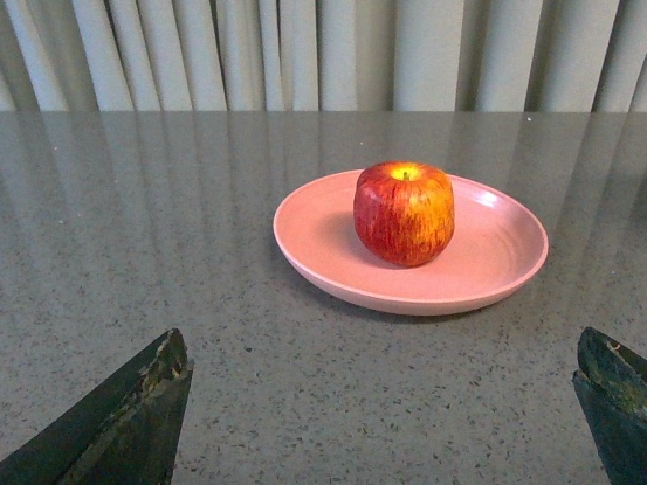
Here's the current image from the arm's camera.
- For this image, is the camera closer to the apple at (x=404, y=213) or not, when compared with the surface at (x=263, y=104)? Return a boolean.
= true
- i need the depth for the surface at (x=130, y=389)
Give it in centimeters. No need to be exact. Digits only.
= 8
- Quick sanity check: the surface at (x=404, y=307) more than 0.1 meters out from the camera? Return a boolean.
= true
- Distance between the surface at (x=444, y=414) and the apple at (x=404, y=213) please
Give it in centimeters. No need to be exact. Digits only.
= 12
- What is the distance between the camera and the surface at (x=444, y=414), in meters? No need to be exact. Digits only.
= 0.23
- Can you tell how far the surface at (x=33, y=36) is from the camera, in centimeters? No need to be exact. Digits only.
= 67
